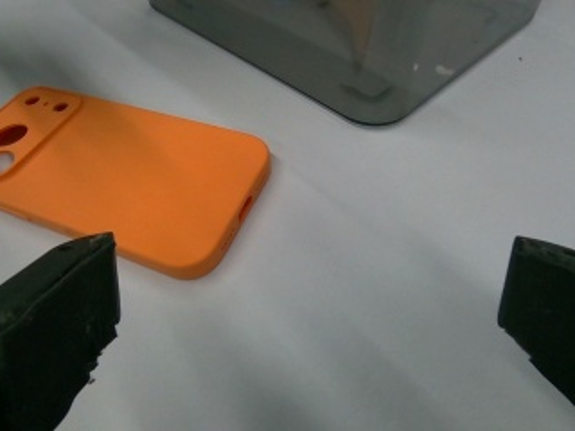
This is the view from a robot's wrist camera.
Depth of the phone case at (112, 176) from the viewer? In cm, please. 16.9
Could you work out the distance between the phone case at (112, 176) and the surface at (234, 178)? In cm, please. 5.5
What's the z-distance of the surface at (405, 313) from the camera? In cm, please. 13.9
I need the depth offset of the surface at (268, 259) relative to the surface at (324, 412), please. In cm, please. 3.3
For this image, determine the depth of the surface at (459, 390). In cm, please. 12.3
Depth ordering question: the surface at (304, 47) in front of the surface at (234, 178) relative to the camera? No.
